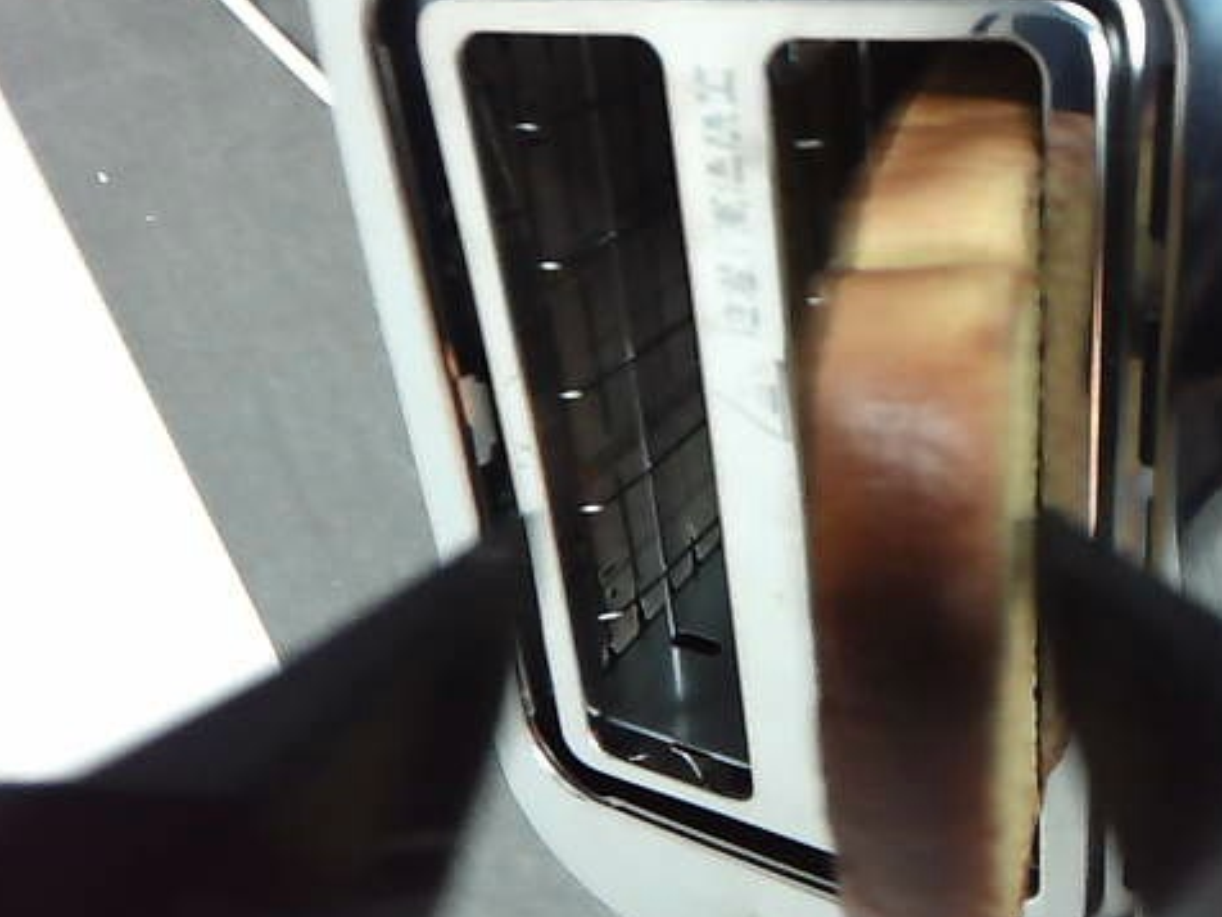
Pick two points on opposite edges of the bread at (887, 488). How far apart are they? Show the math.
Physical size ≈ 2.0 cm
Edges: (809, 488), (1032, 489)
Size in the image = √((1032 − 809)² + (489 − 488)²) = 223 px
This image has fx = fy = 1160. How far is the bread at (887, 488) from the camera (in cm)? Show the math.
Depth = focal length × physical size / size in the image = 1160 × 2.0 / 223 = 10.4 cm
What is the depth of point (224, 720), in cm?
6.8
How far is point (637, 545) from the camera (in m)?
0.235
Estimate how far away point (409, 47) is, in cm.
17.9
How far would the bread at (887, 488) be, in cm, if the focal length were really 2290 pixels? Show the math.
Depth = focal length × physical size / size in the image = 2290 × 2.0 / 223 = 20.5 cm
